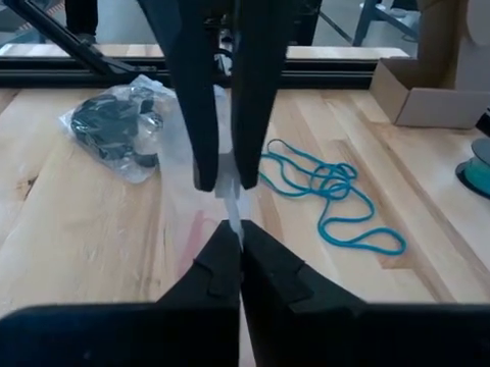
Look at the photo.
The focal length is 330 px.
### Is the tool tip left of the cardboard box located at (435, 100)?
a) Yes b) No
a)

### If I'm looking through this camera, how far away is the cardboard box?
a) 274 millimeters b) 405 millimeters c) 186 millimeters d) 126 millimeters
b)

